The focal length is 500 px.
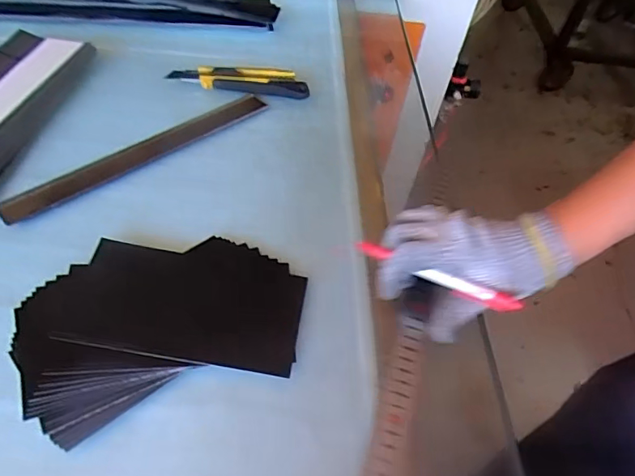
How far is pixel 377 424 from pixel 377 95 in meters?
0.820

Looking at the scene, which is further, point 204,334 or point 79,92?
point 79,92

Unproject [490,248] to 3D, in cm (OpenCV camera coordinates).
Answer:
(13.3, 0.8, 38.7)

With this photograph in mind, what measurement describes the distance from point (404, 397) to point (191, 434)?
0.155m

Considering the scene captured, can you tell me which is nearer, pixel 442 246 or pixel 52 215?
pixel 442 246

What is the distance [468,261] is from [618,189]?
122 millimetres

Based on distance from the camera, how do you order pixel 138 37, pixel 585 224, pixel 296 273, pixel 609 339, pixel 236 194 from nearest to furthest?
pixel 585 224 < pixel 296 273 < pixel 236 194 < pixel 138 37 < pixel 609 339

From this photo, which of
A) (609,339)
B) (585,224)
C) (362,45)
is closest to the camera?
(585,224)

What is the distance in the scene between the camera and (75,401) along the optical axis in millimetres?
349

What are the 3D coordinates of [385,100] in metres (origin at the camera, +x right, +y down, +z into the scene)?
(0.143, -0.290, 1.059)

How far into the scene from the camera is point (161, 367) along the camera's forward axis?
1.213 feet

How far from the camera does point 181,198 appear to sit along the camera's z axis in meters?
0.494

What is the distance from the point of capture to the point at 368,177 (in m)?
0.535

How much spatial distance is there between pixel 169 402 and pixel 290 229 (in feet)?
0.612

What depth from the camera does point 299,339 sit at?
39.4 cm

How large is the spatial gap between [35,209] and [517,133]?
190.2cm

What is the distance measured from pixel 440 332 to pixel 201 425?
191 mm

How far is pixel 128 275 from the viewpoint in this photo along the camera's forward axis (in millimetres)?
412

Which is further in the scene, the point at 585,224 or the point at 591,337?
the point at 591,337

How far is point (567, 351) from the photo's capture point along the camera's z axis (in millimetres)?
1088

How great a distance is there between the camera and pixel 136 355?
0.373 m

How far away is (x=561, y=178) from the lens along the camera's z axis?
2.029 meters

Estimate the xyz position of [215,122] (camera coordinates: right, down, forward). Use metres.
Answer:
(-0.115, -0.129, 0.561)
